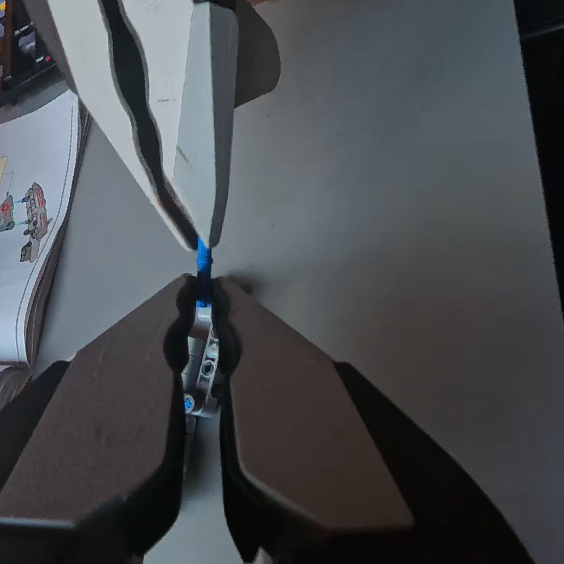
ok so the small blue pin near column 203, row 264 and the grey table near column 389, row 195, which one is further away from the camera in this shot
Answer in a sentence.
Given the small blue pin near column 203, row 264 and the grey table near column 389, row 195, the farther one from the lens is the grey table.

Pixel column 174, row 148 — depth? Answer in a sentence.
The camera is separated from pixel column 174, row 148 by 12.5 centimetres.

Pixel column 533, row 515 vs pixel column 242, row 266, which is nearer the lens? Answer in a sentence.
From the camera's viewpoint, the closer of pixel column 533, row 515 and pixel column 242, row 266 is pixel column 533, row 515.

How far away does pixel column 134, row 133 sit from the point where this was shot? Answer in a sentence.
From the viewpoint of this photo, pixel column 134, row 133 is 13.4 centimetres away.

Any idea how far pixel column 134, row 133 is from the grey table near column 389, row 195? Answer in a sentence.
A straight line from pixel column 134, row 133 to the grey table near column 389, row 195 would be 11.1 centimetres long.

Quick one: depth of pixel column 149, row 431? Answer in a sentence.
The estimated depth of pixel column 149, row 431 from the camera is 7.4 centimetres.

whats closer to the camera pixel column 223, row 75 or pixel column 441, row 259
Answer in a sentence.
Of pixel column 223, row 75 and pixel column 441, row 259, the camera is closer to pixel column 223, row 75.

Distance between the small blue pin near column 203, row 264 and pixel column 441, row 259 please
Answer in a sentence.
The estimated distance from pixel column 441, row 259 to the small blue pin near column 203, row 264 is 9.4 centimetres.

